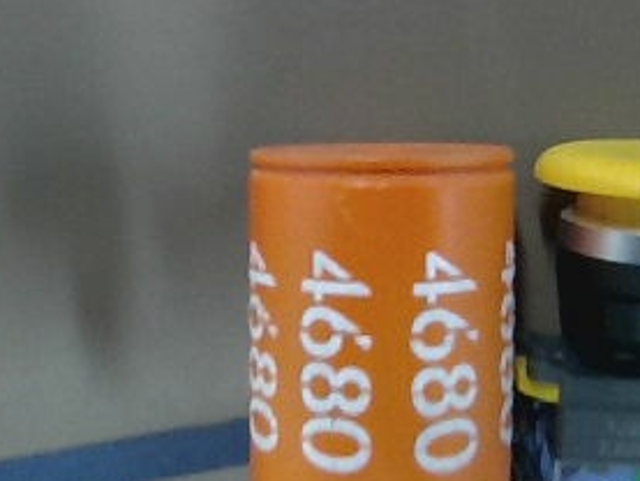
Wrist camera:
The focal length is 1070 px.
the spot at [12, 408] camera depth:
0.220 meters
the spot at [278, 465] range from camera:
0.186 meters
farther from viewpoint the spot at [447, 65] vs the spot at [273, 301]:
The spot at [447, 65]
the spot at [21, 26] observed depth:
0.209 meters
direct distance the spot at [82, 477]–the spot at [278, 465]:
0.057 meters
